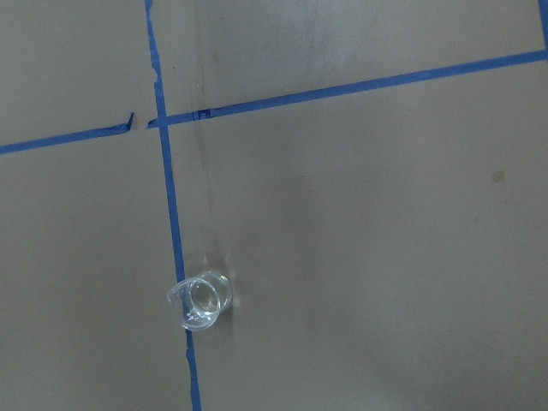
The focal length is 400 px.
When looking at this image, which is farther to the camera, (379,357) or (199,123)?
(199,123)

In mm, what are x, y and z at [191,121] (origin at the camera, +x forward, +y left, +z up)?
(432, 91, 91)

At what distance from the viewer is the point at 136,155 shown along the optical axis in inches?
17.34

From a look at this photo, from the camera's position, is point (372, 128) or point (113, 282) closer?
point (372, 128)

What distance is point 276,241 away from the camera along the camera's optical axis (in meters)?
0.42

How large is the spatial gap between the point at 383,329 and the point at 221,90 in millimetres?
302

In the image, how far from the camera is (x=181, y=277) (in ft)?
1.42

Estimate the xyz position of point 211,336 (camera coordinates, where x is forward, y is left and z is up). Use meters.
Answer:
(0.426, 0.068, -0.143)

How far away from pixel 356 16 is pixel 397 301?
295mm

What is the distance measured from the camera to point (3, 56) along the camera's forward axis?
0.47m

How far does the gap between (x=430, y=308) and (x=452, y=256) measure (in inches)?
2.23

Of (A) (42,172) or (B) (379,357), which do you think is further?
(A) (42,172)

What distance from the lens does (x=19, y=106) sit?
1.514 ft

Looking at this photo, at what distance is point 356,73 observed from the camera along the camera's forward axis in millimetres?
408

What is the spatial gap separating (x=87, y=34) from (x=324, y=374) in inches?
17.99

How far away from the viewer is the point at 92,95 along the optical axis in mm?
449

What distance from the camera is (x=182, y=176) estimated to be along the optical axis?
43.3 centimetres

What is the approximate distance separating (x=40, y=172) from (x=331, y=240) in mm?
341

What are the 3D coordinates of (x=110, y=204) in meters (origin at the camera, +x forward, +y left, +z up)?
(0.444, 0.185, 0.000)

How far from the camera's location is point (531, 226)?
384 mm

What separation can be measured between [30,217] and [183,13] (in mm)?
291
